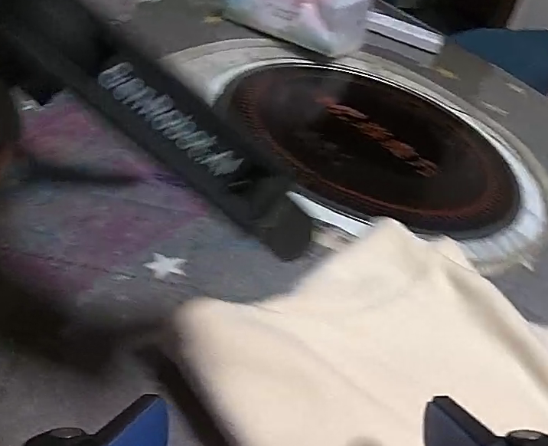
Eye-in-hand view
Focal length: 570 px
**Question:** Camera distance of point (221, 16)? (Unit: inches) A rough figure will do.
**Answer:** 21 inches.

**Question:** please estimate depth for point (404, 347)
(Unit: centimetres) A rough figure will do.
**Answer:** 21 centimetres.

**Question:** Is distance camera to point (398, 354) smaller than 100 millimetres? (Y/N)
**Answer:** N.

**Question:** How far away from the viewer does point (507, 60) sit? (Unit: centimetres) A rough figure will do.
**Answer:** 125 centimetres.

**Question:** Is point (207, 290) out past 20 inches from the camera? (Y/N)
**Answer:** N.

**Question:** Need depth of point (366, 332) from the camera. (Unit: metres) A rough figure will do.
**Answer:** 0.21 metres.

